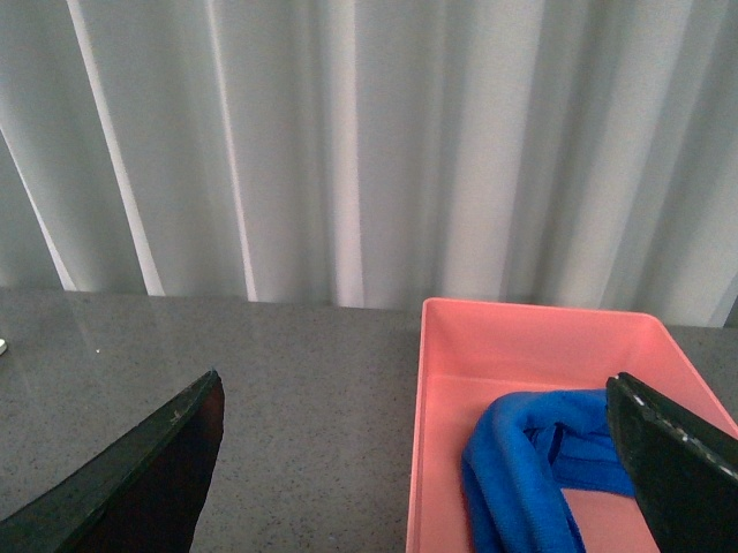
(1) Could you figure out which of pixel [197, 249] and the bin seen at [445, 380] is farther away?
(a) pixel [197, 249]
(b) the bin seen at [445, 380]
Solution: (a) pixel [197, 249]
(2) Let me know the depth of pixel [483, 204].
(a) 33.1 inches
(b) 23.3 inches
Solution: (b) 23.3 inches
(3) How far is pixel [178, 21] from where the picture was taken?
(a) 20.7 inches
(b) 9.8 inches
(c) 43.7 inches
Solution: (a) 20.7 inches
(4) Find the distance between pixel [721, 63] and the camera.
(a) 28.5 inches
(b) 19.5 inches
(c) 13.3 inches
(d) 41.6 inches
Solution: (b) 19.5 inches
(5) Give the depth of pixel [149, 447] relative to the camera.
(a) 10.3 inches
(b) 5.5 inches
(c) 2.9 inches
Solution: (c) 2.9 inches
(6) What's the distance to pixel [345, 339] from the camera position?
(a) 41.0 inches
(b) 24.2 inches
Solution: (b) 24.2 inches
(7) Checking: how far is pixel [374, 158] from my camera right now?
(a) 22.5 inches
(b) 36.9 inches
(c) 60.5 inches
Solution: (a) 22.5 inches
